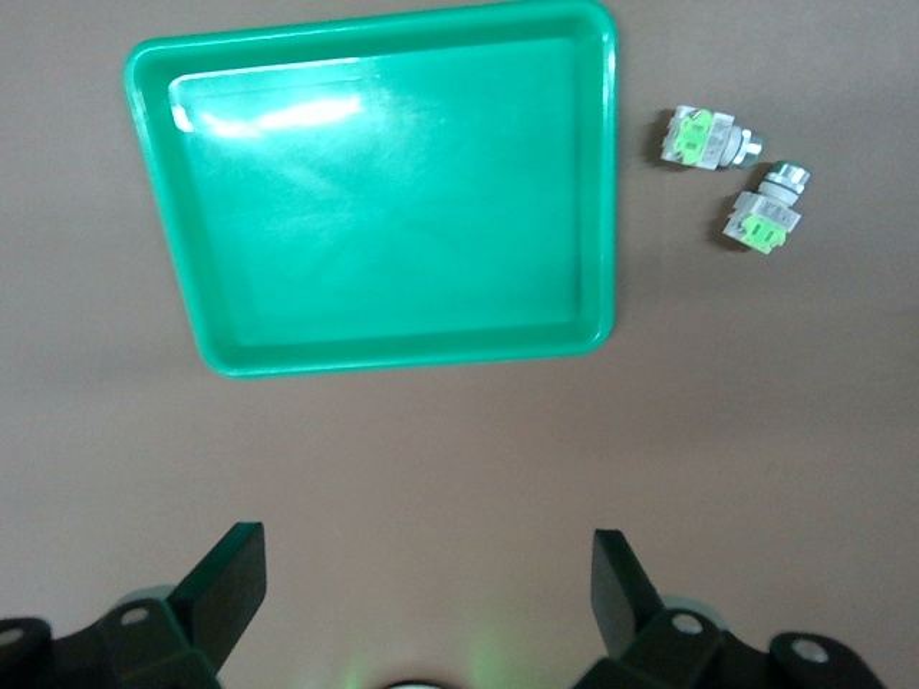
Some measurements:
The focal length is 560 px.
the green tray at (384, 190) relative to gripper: Left by 5.1 centimetres; up by 16.2 centimetres; forward by 27.7 centimetres
